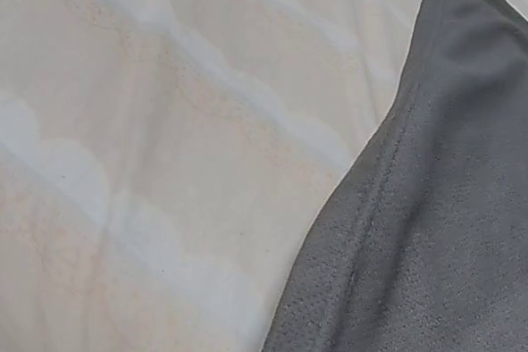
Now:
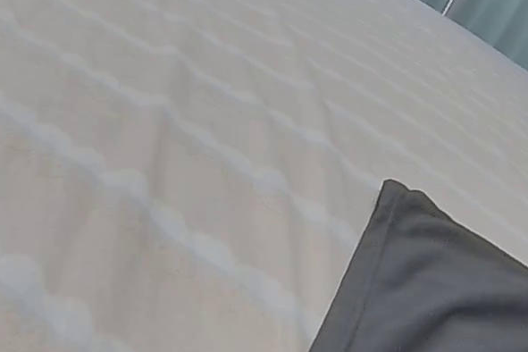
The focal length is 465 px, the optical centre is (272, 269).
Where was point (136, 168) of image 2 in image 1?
out of view
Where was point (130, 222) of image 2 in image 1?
out of view
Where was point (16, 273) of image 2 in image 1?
out of view
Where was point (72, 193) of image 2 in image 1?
out of view
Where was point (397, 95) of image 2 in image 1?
out of view
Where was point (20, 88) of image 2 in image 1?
out of view
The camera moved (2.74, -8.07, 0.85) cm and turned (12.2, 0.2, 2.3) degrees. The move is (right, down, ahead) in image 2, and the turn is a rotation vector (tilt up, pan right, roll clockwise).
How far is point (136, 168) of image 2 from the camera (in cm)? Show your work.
In image 1: out of view, so can't triangulate
Depth: about 24.4 cm
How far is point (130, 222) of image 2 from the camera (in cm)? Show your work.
In image 1: out of view, so can't triangulate
Depth: about 21.9 cm
